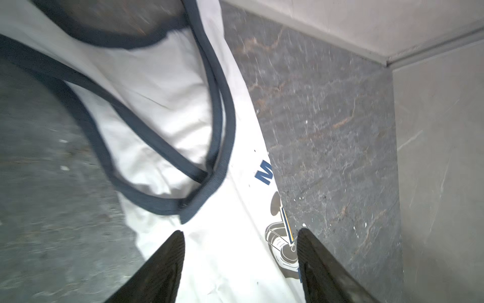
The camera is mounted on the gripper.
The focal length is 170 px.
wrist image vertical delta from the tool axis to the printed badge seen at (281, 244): Down by 17.5 centimetres
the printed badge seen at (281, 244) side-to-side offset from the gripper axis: Right by 6.8 centimetres
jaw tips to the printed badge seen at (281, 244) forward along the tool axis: 12.1 centimetres
